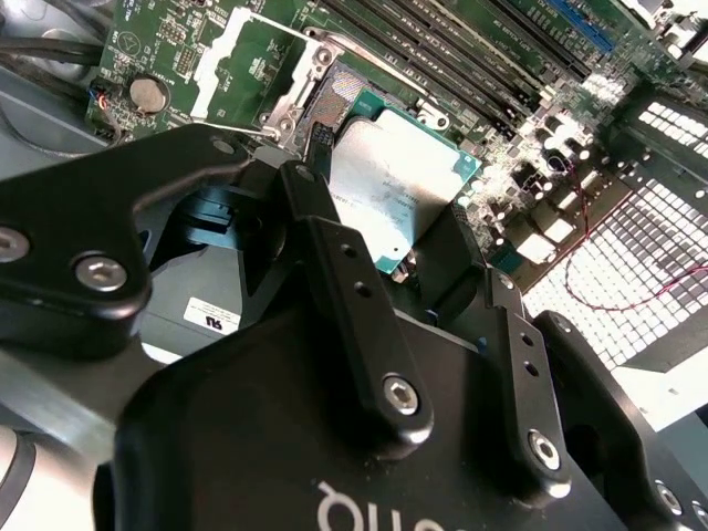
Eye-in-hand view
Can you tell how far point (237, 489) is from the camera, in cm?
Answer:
About 5.3 cm from the camera.
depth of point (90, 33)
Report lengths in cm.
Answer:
Looks like 25.2 cm.
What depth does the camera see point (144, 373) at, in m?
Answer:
I'd say 0.068 m.
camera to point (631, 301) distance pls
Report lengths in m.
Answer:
Point (631, 301) sits about 0.240 m away.
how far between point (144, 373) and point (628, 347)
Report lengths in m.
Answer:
My estimate is 0.243 m.
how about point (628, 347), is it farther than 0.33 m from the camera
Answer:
No
